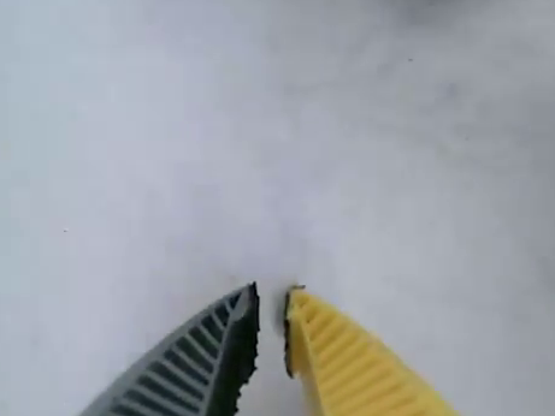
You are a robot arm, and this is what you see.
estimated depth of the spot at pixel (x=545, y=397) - 125 mm.
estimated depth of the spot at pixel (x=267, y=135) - 180 mm.
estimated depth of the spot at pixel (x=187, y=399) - 95 mm.
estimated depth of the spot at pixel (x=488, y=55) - 147 mm.
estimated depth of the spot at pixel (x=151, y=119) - 211 mm.
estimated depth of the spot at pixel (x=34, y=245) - 236 mm.
